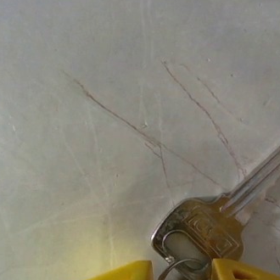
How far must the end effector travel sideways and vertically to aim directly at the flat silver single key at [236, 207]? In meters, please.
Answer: 0.015 meters to the right, 0.017 meters up
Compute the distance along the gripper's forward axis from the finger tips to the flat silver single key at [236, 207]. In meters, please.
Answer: 0.010 meters
